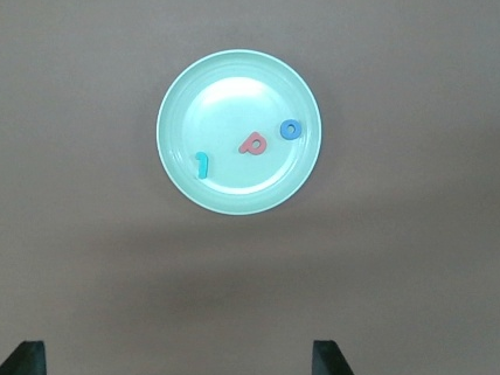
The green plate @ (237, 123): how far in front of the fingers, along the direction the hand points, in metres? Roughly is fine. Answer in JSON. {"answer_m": 0.41}
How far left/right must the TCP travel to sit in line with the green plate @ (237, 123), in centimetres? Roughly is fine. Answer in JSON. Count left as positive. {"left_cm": -4}
